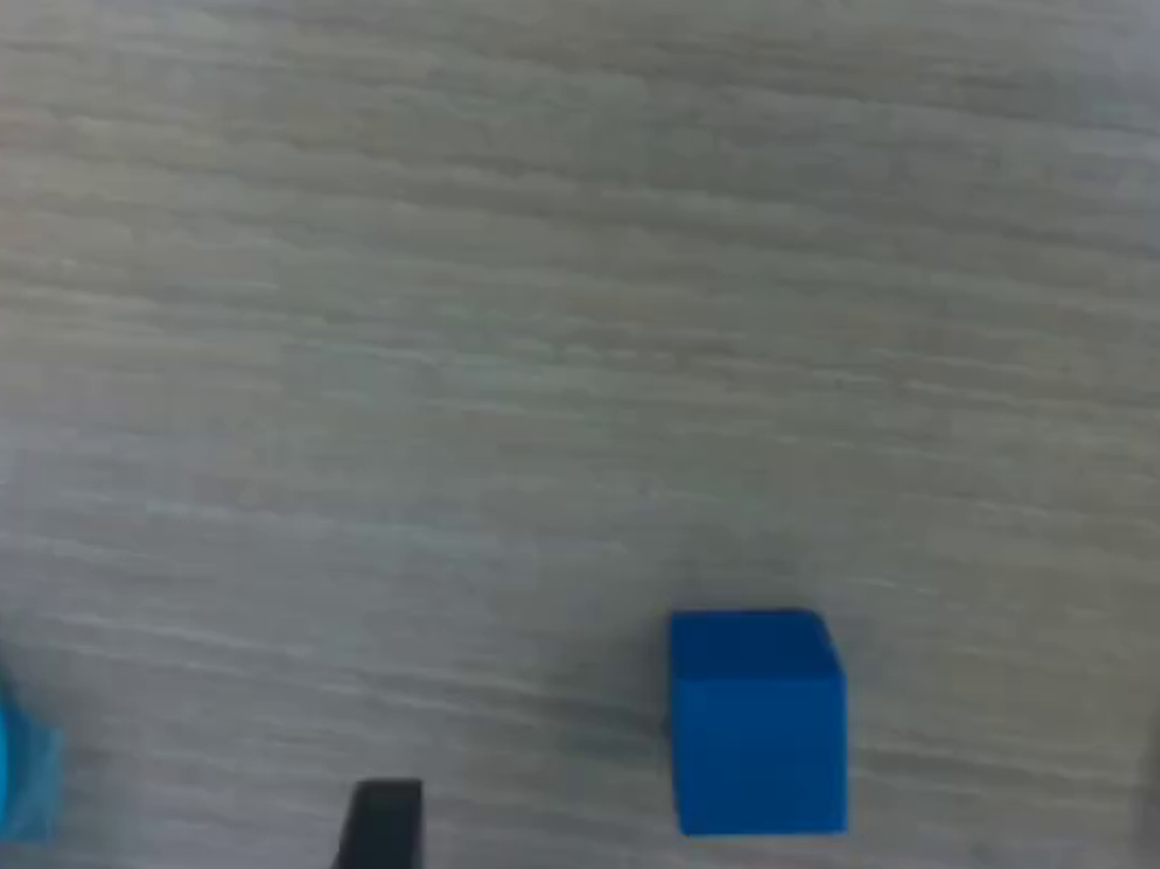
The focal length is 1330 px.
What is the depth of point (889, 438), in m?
0.21
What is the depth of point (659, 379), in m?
0.21
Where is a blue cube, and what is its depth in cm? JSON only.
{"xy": [758, 688], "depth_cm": 19.7}
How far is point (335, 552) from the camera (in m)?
0.22
